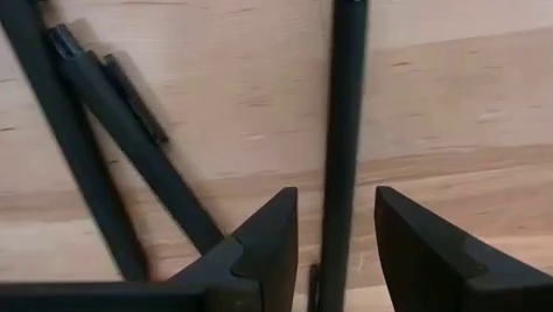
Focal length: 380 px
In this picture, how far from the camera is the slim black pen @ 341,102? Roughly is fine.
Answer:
0.11 meters
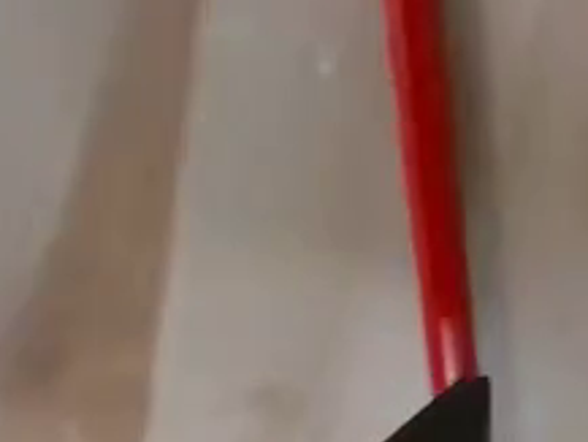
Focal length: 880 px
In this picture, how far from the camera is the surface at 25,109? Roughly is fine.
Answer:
0.13 meters
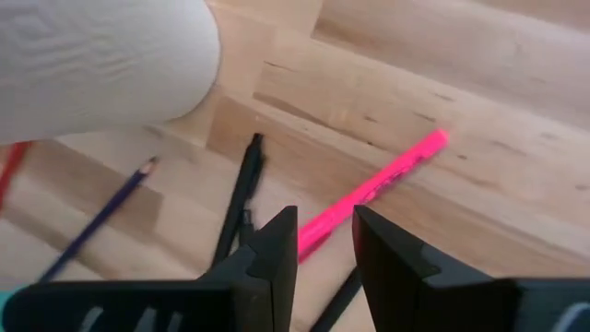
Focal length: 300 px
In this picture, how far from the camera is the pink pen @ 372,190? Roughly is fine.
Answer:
0.18 meters
